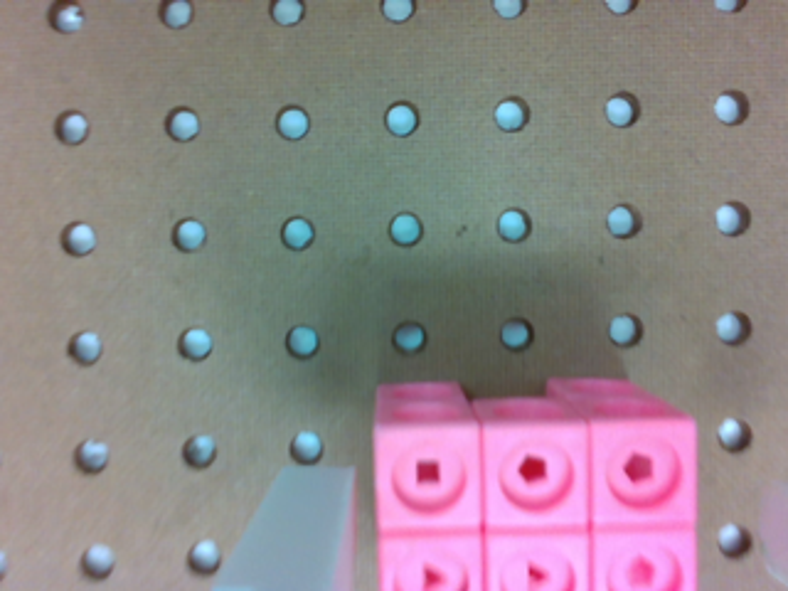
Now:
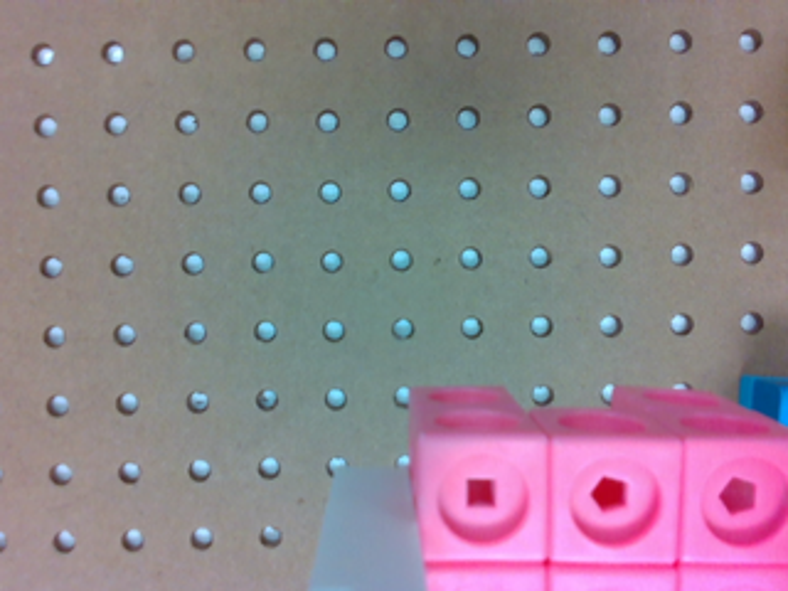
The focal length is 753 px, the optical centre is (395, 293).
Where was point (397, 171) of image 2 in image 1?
[398, 88]
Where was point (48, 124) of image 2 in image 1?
out of view
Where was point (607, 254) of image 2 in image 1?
[727, 217]
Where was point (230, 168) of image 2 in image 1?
[132, 87]
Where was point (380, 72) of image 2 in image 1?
out of view
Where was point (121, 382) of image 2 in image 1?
out of view
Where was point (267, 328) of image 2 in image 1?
[198, 339]
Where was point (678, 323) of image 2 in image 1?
out of view
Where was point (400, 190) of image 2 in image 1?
[402, 121]
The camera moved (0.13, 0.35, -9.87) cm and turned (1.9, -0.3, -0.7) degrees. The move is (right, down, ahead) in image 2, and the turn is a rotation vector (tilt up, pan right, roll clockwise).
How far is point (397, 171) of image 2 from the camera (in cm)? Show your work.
Match in image 1: (398, 88)
Lens distortion: small
Without the rotation = (398, 88) rotated by (-1.9, 0.3, 0.7) degrees = (404, 115)
Parallax in y = 115 − 171 = -56 px
Pixels from centre = 115 − 293 = -178 px
Depth = (focal length × move down − pixels from centre × move ahead) / parallax = (753 × 0.35 − (-178) × (-9.87)) / (-56) = (263.55 − 1756.86) / (-56) = -1493.31 / (-56) = 26.7 cm
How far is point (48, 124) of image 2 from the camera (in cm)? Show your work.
Match in image 1: out of view, so can't triangulate
Estimated depth ≈ 27.3 cm
